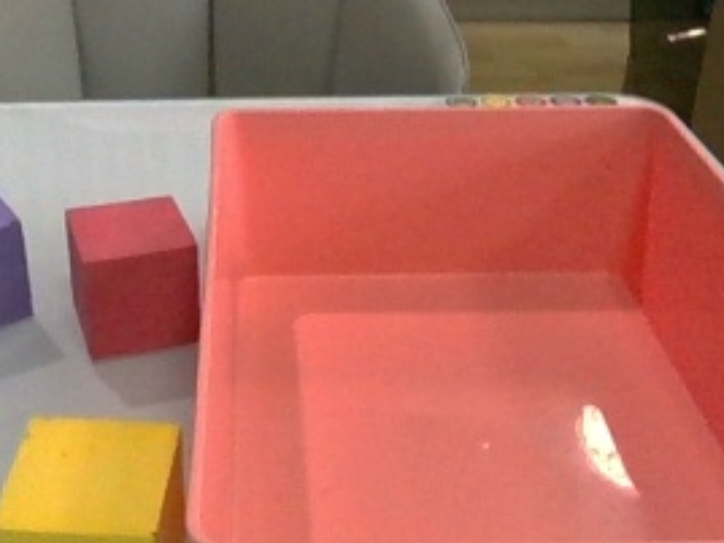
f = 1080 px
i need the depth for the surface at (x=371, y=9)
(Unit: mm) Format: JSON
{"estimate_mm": 995}
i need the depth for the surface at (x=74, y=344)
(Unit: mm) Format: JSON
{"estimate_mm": 571}
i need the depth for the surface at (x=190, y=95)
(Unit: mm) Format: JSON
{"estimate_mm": 1059}
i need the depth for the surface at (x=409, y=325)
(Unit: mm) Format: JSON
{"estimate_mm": 601}
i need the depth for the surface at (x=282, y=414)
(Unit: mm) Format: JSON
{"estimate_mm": 529}
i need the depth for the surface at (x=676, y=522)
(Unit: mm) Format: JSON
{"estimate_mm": 485}
